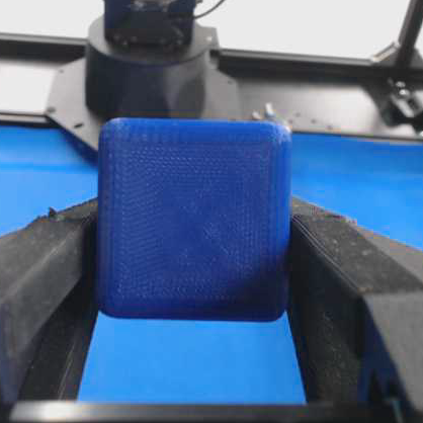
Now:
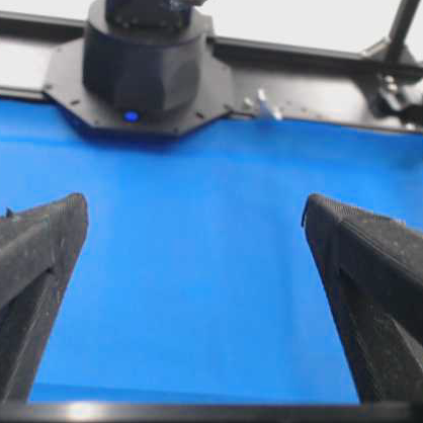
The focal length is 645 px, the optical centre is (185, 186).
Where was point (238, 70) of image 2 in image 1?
[245, 83]
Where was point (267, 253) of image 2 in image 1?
hidden
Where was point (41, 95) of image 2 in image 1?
[44, 119]
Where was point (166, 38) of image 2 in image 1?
[167, 57]
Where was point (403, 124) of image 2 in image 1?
[416, 132]
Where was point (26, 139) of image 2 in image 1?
[30, 165]
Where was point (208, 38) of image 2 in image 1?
[213, 52]
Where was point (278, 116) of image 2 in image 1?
[287, 130]
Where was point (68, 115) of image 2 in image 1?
[72, 139]
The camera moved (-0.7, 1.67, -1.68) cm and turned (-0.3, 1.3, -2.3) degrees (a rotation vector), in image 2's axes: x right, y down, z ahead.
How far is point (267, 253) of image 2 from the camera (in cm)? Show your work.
Match in image 1: hidden, so can't triangulate
Depth ≈ 56.1 cm
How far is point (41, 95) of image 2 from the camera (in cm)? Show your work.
Match in image 1: (44, 119)
Lens distortion: small
Without the rotation = (44, 119) rotated by (0.3, -1.3, 2.3) degrees = (31, 109)
Disparity in y = 109 - 95 = 14 px
Pixels from centre = 109 - 186 = -77 px
Depth = (focal length * move down - pixels from centre * move ahead) / disparity = (645 * 1.67 - (-77) * (-1.68)) / 14 = (1077.15 - 129.36) / 14 = 947.79 / 14 = 67.7 cm
